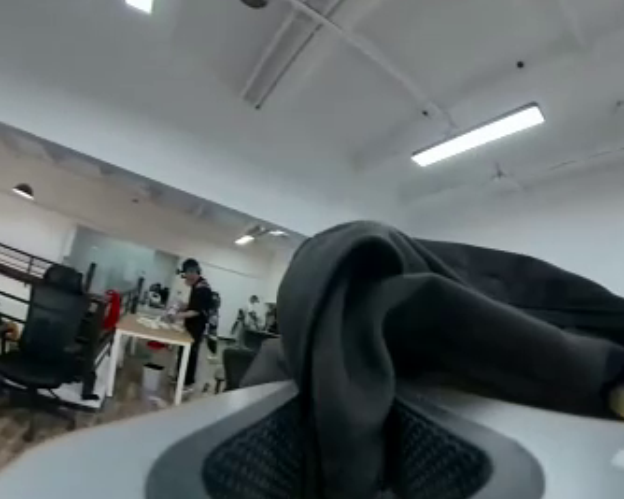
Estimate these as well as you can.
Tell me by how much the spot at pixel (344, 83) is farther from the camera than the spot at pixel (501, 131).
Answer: about 0.7m
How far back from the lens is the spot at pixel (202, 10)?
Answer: about 2.0m
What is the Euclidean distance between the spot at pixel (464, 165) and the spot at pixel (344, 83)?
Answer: about 1.7m
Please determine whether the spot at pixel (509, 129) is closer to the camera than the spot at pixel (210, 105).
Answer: yep
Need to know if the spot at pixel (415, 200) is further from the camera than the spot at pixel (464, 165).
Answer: yep
